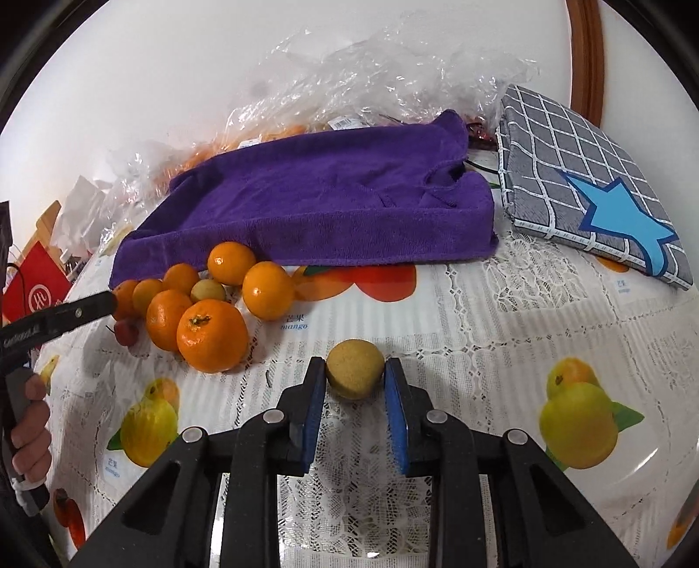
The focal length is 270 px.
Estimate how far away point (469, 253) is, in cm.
15.8
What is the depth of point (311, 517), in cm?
8.5
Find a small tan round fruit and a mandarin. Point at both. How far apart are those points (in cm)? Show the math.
Small tan round fruit: pixel (355, 361), depth ≈ 11.0 cm
Mandarin: pixel (212, 332), depth ≈ 12.1 cm
Offset across the image ≈ 7.2 cm
Depth offset = 12.1 - 11.0 = 1.1 cm
Distance = √(offset across the image² + depth offset²) = √(7.2² + 1.1²) = 7.3 cm
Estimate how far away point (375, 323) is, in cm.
14.9
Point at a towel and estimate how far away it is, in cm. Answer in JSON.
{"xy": [382, 194], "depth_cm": 22.3}
